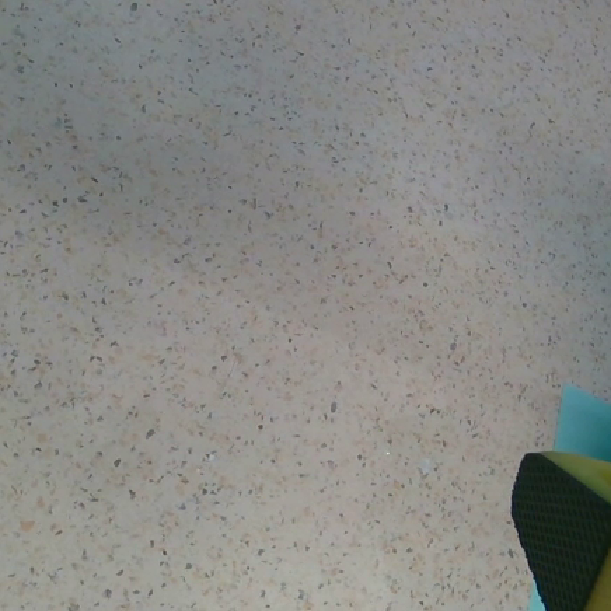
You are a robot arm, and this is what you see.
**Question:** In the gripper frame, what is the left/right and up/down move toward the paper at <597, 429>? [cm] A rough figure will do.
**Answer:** right by 22 centimetres / down by 17 centimetres

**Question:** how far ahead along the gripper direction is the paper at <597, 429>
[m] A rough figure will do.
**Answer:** approximately 0.19 metres

